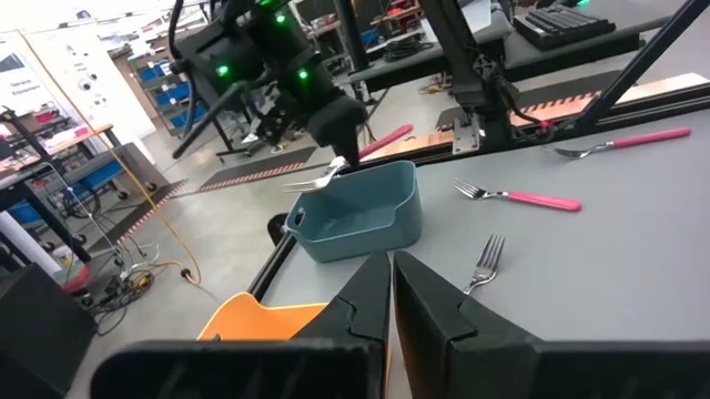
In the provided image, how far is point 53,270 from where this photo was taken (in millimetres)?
2893

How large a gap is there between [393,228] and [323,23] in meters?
4.91

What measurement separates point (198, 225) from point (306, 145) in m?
1.50

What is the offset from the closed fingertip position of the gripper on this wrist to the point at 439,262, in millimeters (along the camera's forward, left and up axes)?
(361, -97, -59)

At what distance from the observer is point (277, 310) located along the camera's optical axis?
0.43 meters

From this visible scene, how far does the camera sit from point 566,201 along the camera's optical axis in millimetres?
468

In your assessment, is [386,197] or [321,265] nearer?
[321,265]

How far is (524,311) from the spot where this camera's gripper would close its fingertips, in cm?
31.3

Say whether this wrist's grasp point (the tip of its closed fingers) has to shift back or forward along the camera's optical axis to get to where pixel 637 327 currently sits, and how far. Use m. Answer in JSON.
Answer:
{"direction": "forward", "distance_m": 0.199}

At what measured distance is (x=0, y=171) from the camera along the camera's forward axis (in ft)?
8.72

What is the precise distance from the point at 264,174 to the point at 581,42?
3.25m

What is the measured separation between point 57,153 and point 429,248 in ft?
13.01

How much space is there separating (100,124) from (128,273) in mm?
2514

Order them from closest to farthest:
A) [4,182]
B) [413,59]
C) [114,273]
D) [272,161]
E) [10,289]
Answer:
[413,59]
[10,289]
[4,182]
[114,273]
[272,161]

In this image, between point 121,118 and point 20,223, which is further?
point 121,118

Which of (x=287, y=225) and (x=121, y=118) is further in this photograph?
(x=121, y=118)

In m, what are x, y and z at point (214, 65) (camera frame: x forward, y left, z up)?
(0.342, 0.137, 0.131)

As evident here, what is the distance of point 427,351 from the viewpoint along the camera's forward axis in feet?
0.23

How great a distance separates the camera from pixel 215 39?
0.34 meters

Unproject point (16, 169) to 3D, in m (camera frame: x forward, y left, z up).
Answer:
(2.726, 2.622, 0.259)

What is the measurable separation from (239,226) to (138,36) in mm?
3538

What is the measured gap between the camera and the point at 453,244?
491 mm

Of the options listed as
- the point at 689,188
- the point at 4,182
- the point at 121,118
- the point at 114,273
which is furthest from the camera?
the point at 121,118

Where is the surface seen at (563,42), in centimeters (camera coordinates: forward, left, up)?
(91.7, -52.9, 41.3)

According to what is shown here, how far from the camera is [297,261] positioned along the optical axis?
23.24 inches

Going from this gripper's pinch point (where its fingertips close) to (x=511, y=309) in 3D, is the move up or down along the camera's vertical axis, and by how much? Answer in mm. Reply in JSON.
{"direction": "down", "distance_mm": 92}

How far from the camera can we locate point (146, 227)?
362.5cm
